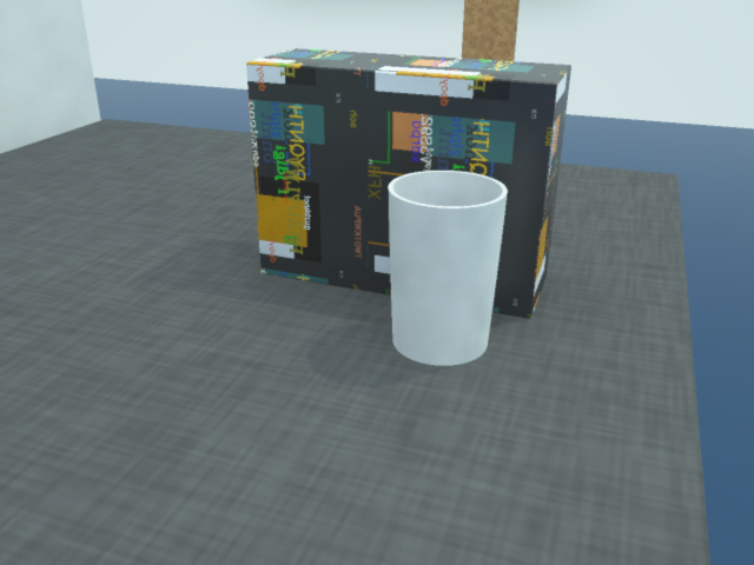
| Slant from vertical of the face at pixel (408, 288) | 2° |
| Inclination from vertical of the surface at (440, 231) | 2° |
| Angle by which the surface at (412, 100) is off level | 90° |
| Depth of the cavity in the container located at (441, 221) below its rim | 8.7 centimetres |
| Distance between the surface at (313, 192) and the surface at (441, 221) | 12.8 centimetres |
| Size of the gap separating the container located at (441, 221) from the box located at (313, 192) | 1.3 centimetres |
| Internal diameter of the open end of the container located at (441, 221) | 5.7 centimetres |
